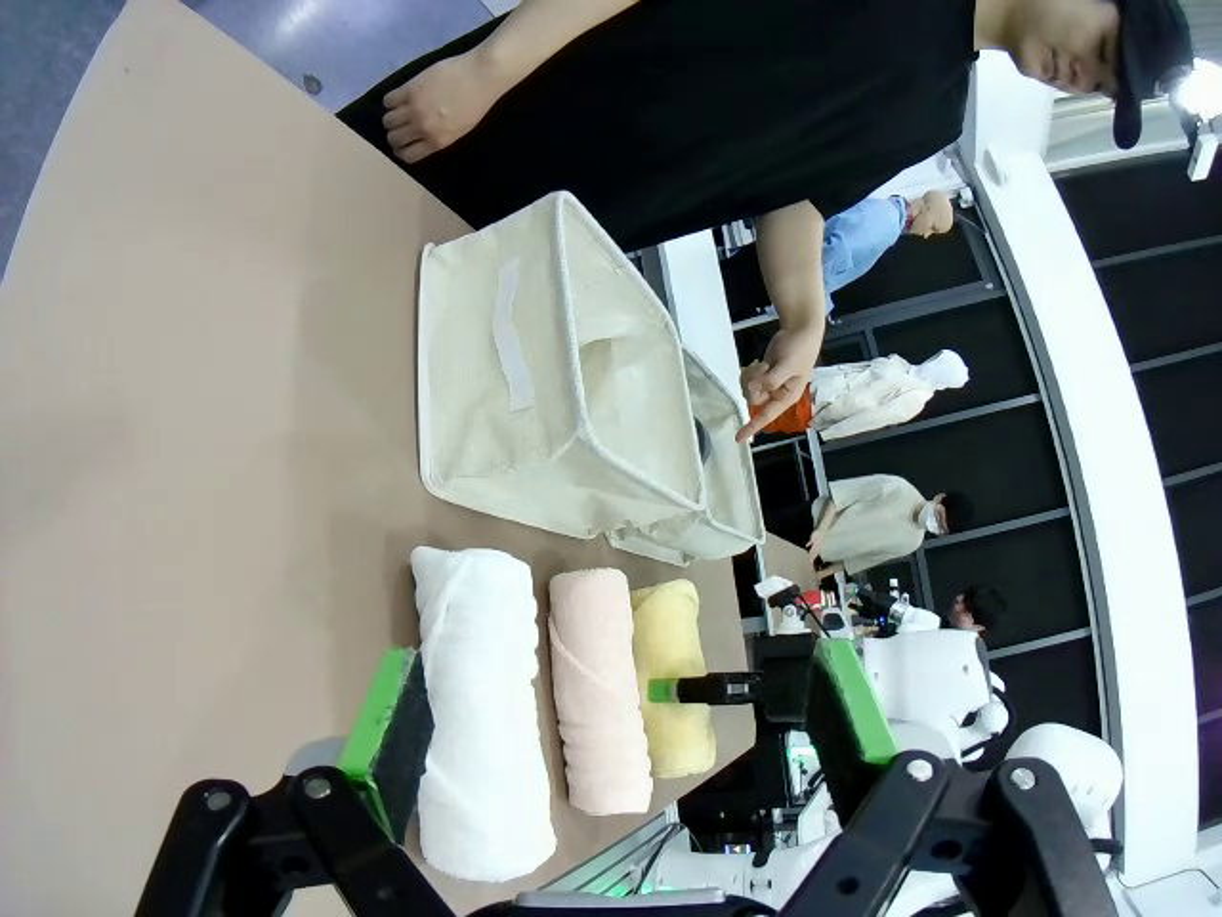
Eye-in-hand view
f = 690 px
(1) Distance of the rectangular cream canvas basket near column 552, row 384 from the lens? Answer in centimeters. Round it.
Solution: 46 centimeters
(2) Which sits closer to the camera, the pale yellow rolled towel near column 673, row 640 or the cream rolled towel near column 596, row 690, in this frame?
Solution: the cream rolled towel
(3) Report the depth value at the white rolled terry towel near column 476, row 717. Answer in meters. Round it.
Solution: 0.38 meters
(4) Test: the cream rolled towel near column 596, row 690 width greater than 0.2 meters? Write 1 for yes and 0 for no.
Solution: 0
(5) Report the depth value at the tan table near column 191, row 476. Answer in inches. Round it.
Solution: 12 inches
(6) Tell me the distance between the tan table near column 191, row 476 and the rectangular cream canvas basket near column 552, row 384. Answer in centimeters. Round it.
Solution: 24 centimeters
